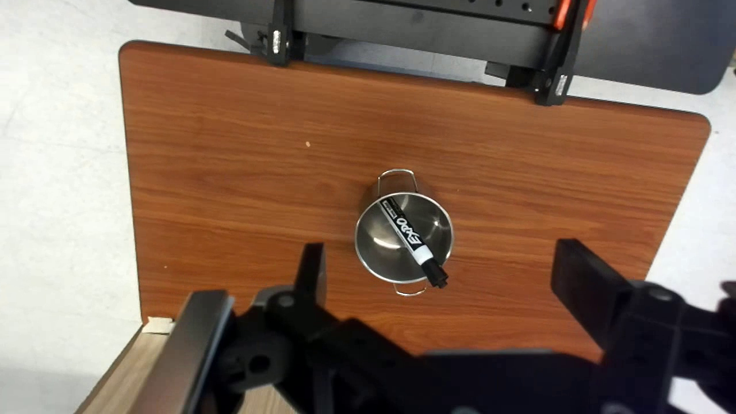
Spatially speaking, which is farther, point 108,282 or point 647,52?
point 108,282

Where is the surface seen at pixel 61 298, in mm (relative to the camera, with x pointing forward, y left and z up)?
(1577, 1141, -337)

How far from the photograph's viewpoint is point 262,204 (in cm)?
47.2

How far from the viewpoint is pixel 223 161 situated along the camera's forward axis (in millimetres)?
454

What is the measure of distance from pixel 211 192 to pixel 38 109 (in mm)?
1192

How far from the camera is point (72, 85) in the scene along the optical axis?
124.9cm

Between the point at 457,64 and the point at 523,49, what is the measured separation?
0.705 metres

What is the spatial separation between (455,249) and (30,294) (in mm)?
1756

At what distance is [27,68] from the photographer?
1.232 m

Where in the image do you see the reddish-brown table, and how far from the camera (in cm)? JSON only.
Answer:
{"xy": [242, 178], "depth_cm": 46.1}

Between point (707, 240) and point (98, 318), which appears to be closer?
point (707, 240)

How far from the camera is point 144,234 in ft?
1.619

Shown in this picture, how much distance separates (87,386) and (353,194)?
1.906 metres

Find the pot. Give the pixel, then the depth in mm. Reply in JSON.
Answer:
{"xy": [380, 259], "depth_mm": 448}

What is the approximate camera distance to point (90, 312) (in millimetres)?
1603

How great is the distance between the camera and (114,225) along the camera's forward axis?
144.1 cm

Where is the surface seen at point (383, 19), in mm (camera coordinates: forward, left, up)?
(407, -16, 182)

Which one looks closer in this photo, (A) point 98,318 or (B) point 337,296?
(B) point 337,296

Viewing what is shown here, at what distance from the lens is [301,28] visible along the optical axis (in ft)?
1.343
